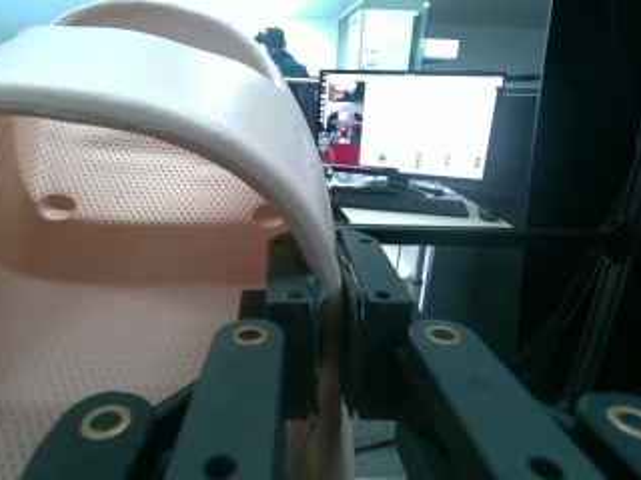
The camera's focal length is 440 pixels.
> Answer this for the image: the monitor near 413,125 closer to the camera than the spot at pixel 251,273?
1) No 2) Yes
1) No
